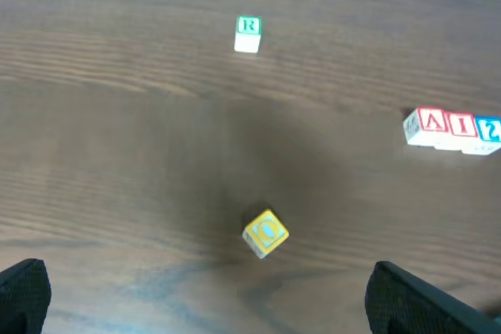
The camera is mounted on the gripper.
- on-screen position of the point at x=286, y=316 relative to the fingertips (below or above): Below.
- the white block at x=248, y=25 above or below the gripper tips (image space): Above.
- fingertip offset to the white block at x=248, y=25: Right by 0.053 meters, up by 0.029 meters and forward by 0.376 meters.
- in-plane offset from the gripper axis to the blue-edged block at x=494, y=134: Right by 0.304 meters and down by 0.066 meters.
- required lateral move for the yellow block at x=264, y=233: Right.
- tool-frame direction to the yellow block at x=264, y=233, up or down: Down.
